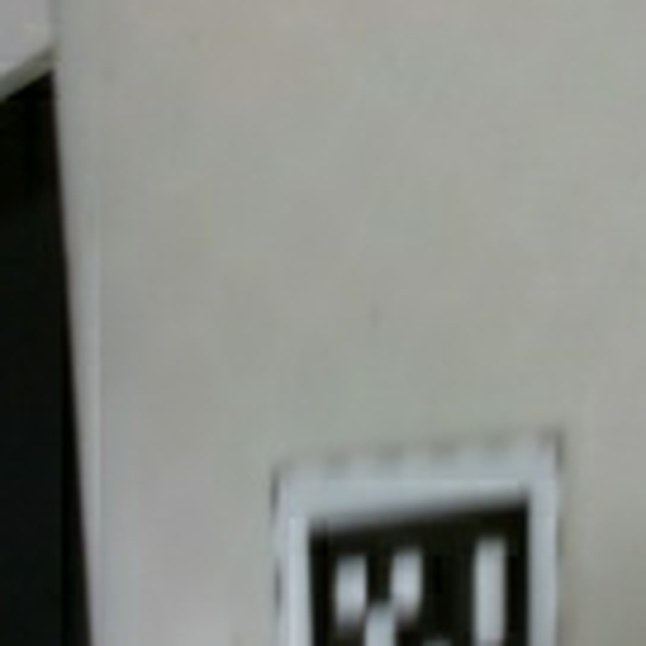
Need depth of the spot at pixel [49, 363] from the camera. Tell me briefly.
The spot at pixel [49, 363] lies at roughly 23.5 centimeters from the camera.

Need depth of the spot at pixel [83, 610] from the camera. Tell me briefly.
The spot at pixel [83, 610] lies at roughly 24.3 centimeters from the camera.

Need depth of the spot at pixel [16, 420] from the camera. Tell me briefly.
The spot at pixel [16, 420] lies at roughly 23.7 centimeters from the camera.

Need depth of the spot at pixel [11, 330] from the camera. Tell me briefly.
The spot at pixel [11, 330] lies at roughly 23.4 centimeters from the camera.

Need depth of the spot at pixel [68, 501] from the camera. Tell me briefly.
The spot at pixel [68, 501] lies at roughly 24.0 centimeters from the camera.

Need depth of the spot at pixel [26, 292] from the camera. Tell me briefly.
The spot at pixel [26, 292] lies at roughly 23.3 centimeters from the camera.

